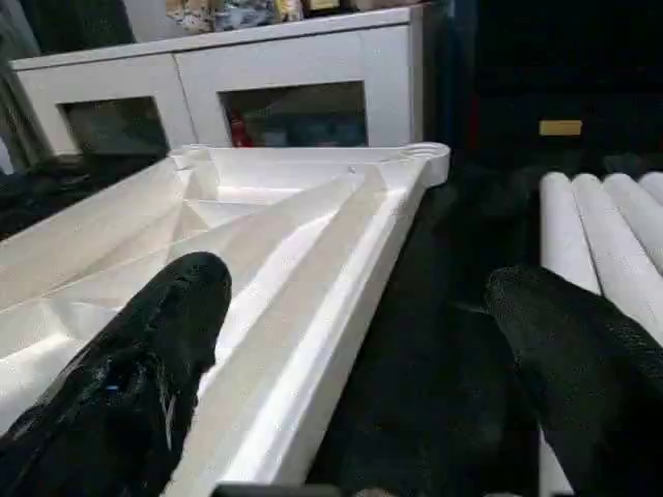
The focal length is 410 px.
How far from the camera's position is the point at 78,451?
0.174 ft

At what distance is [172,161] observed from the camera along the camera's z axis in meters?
0.543

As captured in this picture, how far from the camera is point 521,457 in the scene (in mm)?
181

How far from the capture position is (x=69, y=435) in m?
0.052

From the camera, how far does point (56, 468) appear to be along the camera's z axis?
5.1 centimetres

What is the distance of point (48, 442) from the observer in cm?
5.0

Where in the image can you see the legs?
[591,227]

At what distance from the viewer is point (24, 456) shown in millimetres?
49
